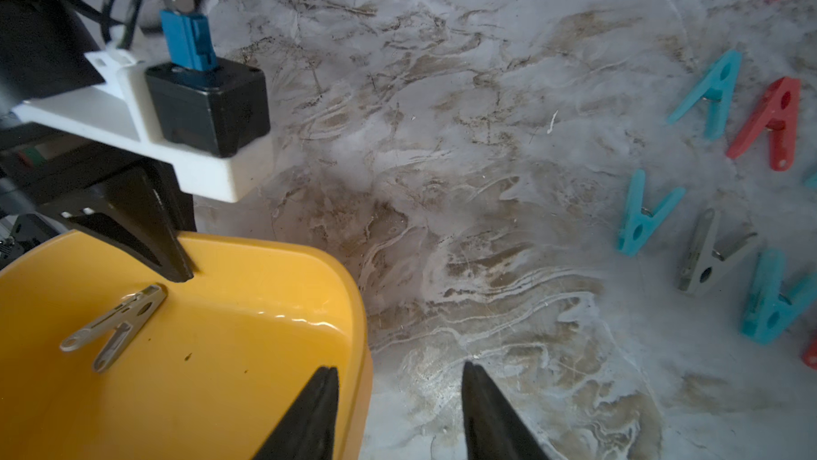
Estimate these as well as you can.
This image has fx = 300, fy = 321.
Question: What left/right and up/down correction puts the teal clothespin at <714, 87> dead ahead of the jaws? Use inches.
Answer: 8.2 inches right and 2.6 inches up.

